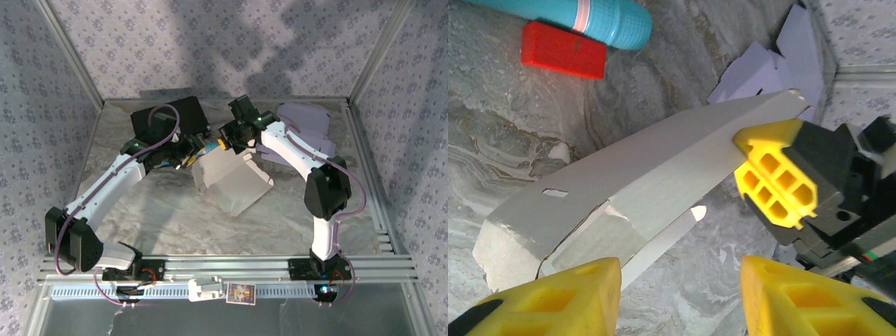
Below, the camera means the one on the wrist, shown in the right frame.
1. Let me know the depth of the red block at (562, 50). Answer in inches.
8.4
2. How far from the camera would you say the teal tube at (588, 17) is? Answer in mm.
213
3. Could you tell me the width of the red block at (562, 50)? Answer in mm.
33
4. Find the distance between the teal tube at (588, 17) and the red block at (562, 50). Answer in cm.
3.2
